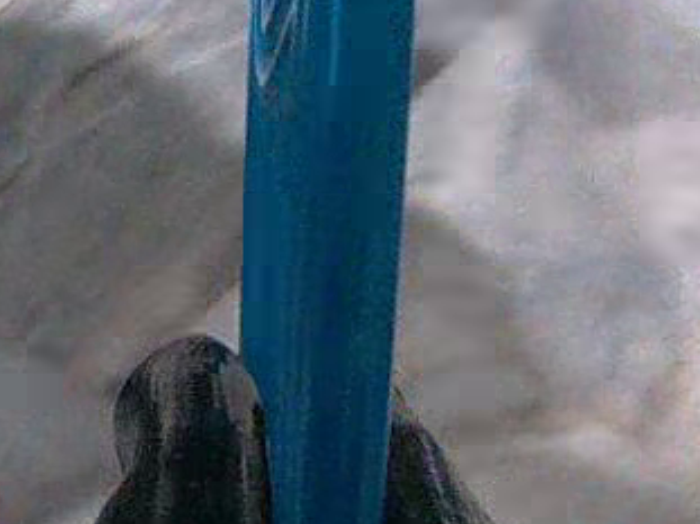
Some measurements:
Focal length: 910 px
| farther from camera (the spot at 566,133 vs the spot at 365,82) | spot at 566,133 |
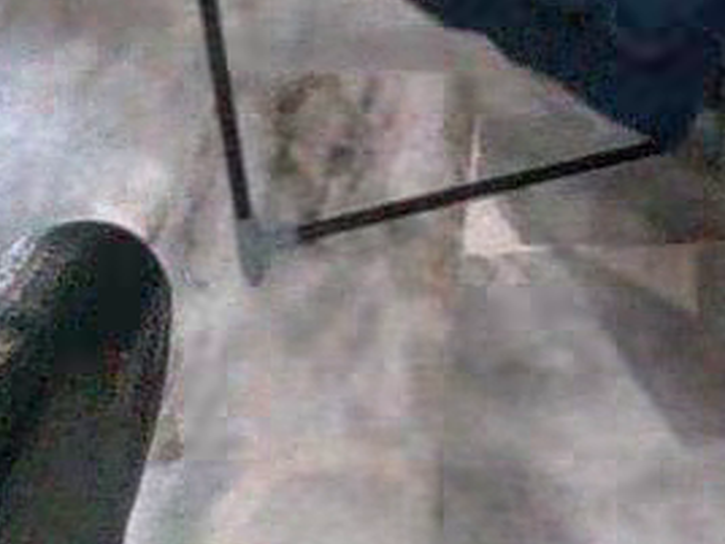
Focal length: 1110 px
| farther from camera (the spot at 231,404 vs the spot at 96,480) | spot at 231,404 |
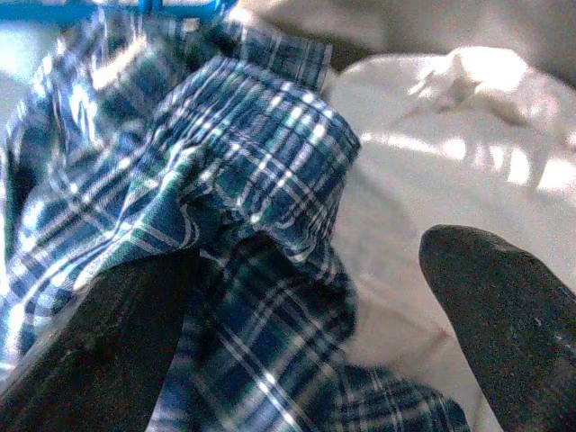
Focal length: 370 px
| farther from camera (the spot at 16,384 vs the spot at 561,67) | spot at 561,67 |
